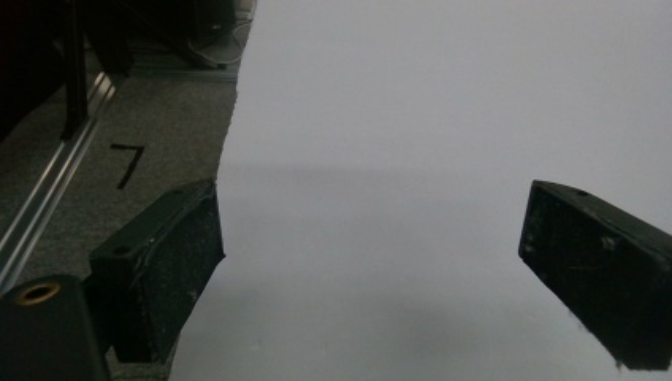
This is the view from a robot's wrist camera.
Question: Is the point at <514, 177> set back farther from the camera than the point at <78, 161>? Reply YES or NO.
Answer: NO

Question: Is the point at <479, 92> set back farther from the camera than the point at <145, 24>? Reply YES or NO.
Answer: NO

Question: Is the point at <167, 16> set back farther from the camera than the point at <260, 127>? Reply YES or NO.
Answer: YES

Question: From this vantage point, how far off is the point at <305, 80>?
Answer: about 22.9 cm

